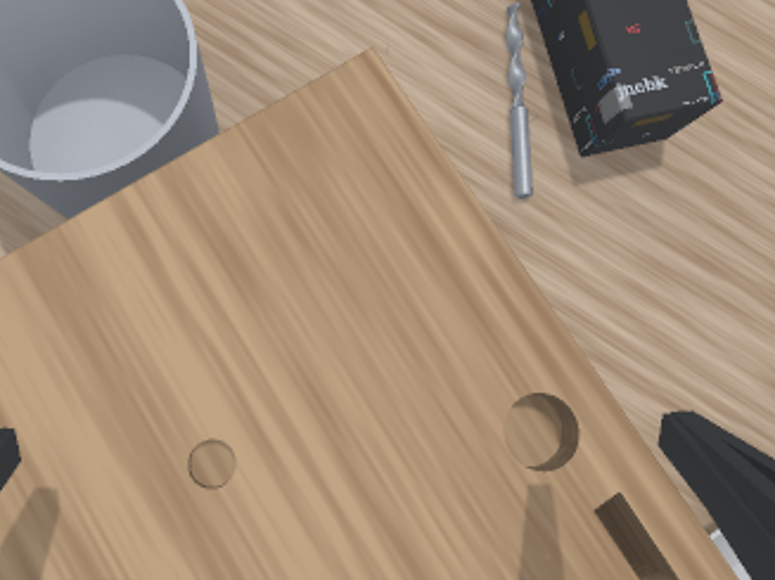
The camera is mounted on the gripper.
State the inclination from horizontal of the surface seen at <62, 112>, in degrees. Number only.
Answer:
0
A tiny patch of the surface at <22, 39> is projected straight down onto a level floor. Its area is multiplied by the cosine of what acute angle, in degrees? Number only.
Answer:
90
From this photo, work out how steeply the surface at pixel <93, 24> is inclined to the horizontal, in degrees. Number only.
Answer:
89
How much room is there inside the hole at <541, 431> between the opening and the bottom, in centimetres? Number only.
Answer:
1
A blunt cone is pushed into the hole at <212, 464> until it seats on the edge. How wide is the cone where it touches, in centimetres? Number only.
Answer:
1
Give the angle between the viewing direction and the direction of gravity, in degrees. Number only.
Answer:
11
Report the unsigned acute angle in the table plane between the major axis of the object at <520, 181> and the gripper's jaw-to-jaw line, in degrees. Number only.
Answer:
88
